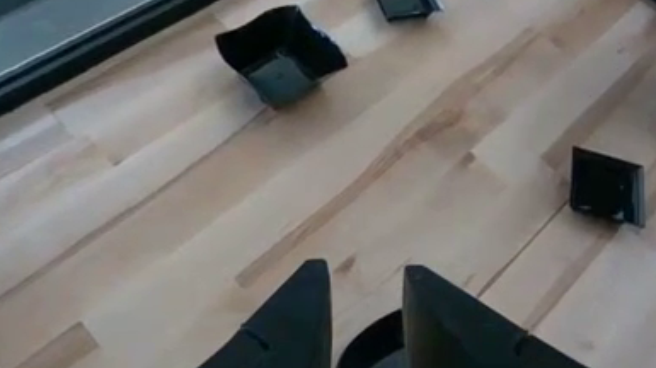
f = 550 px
Operator: please estimate depth for the small square black plate at <609, 178>
Robot: 45.6 centimetres.
Operator: Jaw opening for the small square black plate at <609, 178>?
Robot: 5.9 centimetres.
